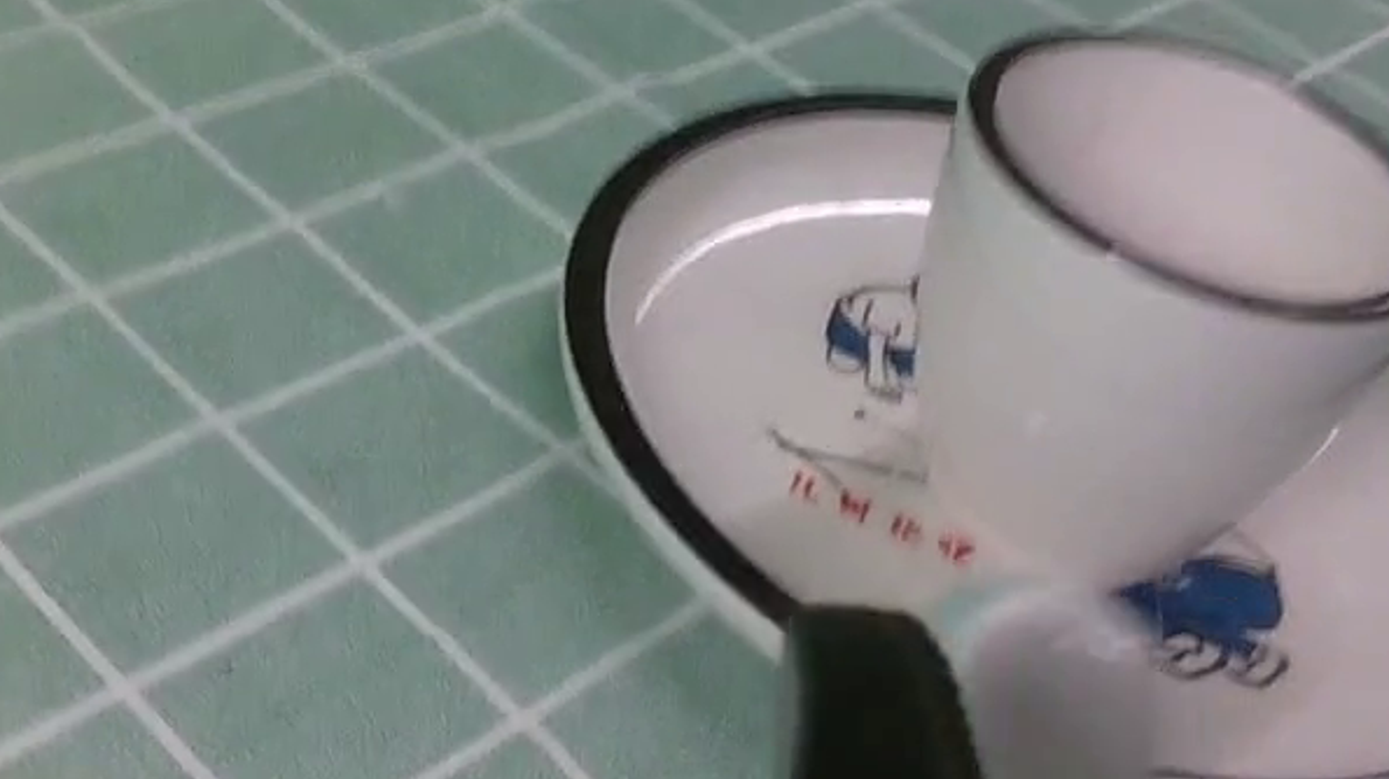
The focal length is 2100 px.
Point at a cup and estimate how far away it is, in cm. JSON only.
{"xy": [1086, 418], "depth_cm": 32.8}
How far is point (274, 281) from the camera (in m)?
0.402
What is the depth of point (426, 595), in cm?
34.5
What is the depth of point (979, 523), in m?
0.363
